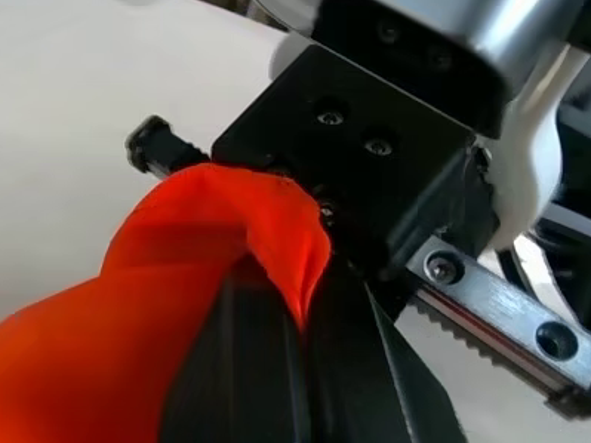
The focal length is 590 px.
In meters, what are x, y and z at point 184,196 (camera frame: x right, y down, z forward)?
(-0.020, -0.004, 0.103)

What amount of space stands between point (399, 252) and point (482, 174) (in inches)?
1.81

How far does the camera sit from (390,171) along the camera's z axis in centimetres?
10.5

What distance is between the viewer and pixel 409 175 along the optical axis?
105mm

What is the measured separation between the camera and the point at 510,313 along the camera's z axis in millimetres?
106

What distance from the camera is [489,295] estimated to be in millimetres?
107

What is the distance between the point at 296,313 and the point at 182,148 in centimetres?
7.6

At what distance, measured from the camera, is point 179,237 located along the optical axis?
0.345ft

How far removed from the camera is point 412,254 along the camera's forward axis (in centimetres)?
10.5

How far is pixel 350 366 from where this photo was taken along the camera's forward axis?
0.213 ft

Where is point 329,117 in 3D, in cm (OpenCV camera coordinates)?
(0.6, -2.0, 11.4)

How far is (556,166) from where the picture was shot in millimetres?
145

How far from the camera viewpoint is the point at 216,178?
0.10 m

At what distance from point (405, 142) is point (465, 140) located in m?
0.01

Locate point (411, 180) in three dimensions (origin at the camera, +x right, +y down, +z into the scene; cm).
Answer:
(2.0, -0.7, 10.4)

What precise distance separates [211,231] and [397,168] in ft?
0.11

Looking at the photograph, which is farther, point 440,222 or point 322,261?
point 440,222

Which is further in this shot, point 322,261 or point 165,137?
point 165,137
